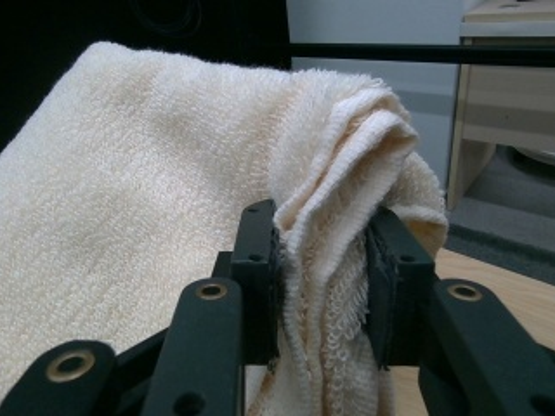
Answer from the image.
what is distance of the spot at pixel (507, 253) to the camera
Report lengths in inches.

51.2 inches.

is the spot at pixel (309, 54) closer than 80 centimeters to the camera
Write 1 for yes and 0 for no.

0

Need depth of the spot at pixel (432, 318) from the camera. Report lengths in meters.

0.069 meters.

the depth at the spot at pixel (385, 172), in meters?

0.082 meters.

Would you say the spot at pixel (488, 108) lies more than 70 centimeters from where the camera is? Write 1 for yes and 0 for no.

1

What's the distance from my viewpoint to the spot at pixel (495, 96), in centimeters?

122.8 centimeters.

